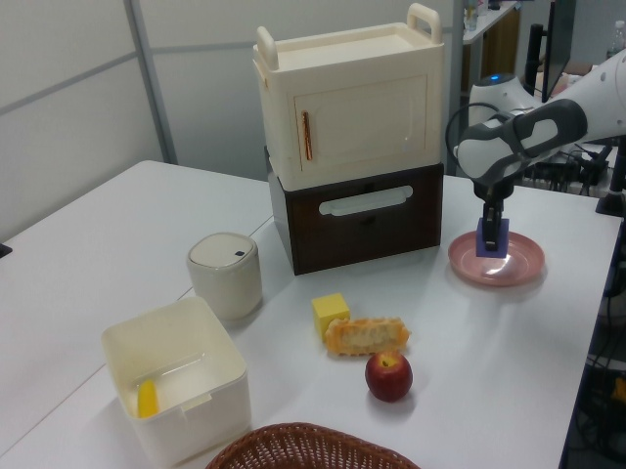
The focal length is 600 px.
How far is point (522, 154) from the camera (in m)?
0.884
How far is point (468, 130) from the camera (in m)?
0.976
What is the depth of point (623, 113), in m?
0.756
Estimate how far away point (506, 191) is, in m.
1.130
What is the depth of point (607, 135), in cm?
80.0
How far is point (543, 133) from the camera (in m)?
0.836
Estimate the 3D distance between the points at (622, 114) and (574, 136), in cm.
6.6
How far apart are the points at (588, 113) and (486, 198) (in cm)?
36.8
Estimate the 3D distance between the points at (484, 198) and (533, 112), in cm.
31.6
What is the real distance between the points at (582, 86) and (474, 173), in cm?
22.7
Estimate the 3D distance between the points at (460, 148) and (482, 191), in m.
0.184
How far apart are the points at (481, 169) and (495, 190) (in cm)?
18.2
